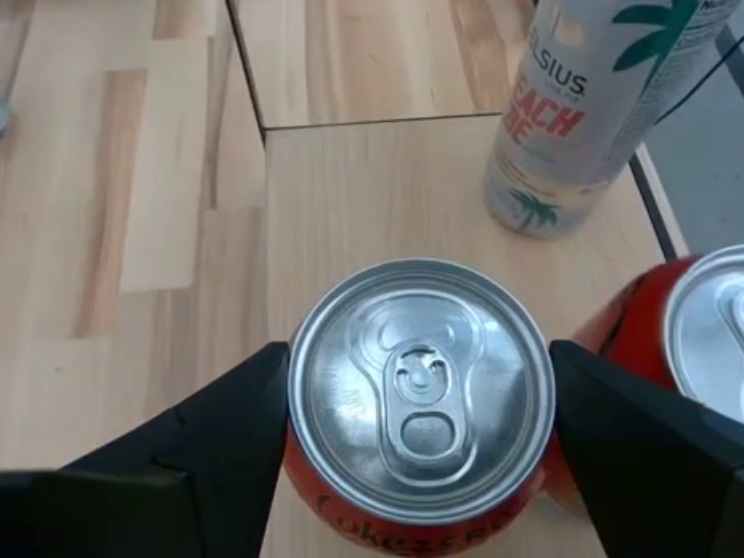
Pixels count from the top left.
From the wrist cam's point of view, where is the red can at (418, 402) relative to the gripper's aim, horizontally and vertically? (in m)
0.003 left, 0.003 down
